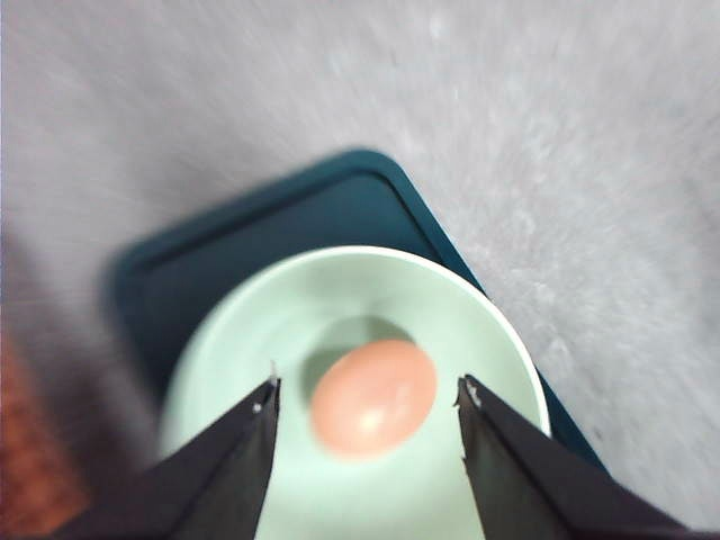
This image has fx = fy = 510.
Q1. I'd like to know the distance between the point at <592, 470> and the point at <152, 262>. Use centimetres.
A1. Around 22 centimeters.

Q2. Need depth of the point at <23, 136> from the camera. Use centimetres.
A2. 27 centimeters, roughly.

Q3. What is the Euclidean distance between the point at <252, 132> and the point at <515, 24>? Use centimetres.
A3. Around 19 centimeters, point to point.

